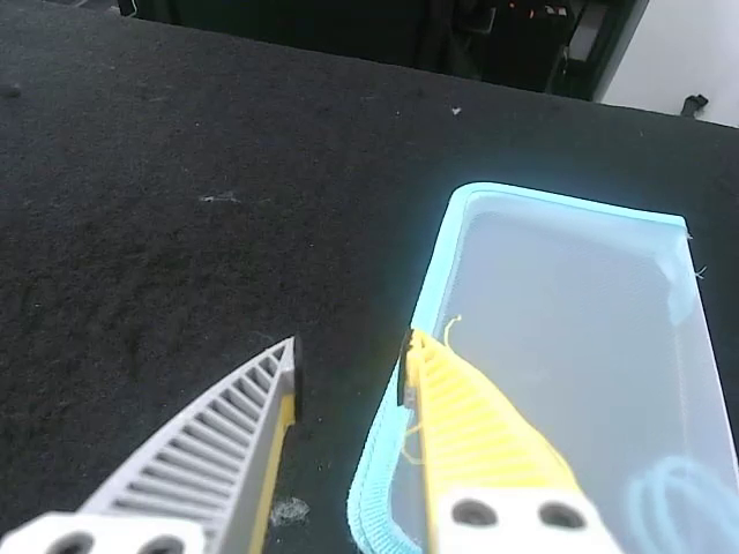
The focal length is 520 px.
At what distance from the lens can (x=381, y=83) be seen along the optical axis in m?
0.413

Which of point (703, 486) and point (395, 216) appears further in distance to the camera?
point (395, 216)

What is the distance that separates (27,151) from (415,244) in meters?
0.247

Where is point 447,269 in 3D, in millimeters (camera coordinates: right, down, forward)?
(44, 0, 254)

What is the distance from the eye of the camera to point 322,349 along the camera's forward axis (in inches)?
9.61

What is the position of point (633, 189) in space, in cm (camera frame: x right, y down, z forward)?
(17.7, -5.1, 33.7)

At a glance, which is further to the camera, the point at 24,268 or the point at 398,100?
the point at 398,100

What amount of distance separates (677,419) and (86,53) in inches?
18.00

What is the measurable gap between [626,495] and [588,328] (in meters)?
0.071

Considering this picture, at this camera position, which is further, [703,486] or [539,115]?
[539,115]

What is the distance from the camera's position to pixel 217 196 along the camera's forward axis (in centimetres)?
30.7

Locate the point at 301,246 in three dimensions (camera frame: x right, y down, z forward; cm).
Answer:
(-3.0, -1.3, 28.6)

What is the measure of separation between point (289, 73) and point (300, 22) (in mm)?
319

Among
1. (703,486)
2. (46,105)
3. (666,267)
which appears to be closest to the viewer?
(703,486)

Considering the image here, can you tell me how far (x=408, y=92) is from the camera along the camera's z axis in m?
0.405

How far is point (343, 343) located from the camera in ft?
0.810

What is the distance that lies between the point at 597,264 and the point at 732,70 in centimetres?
169.3

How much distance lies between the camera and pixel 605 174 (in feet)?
1.136

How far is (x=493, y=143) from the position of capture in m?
0.364

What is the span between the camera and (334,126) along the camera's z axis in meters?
0.367

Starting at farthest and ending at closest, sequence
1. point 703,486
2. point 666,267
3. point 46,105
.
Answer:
point 46,105
point 666,267
point 703,486

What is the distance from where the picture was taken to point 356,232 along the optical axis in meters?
0.295

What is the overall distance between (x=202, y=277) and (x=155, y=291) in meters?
0.023
